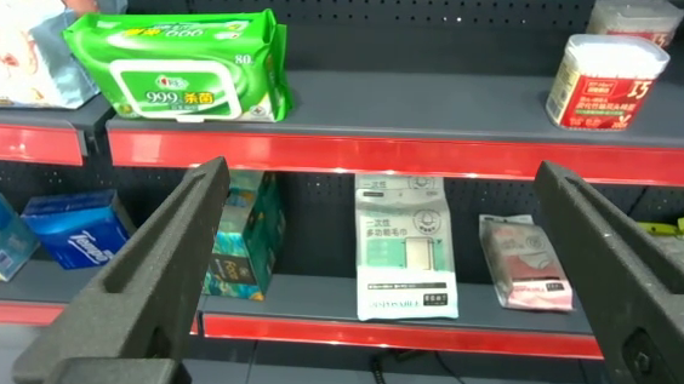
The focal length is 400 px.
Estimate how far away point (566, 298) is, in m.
0.697
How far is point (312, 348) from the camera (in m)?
1.011
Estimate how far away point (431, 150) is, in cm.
41.2
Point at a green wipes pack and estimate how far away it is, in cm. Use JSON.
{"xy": [187, 68], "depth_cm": 36.9}
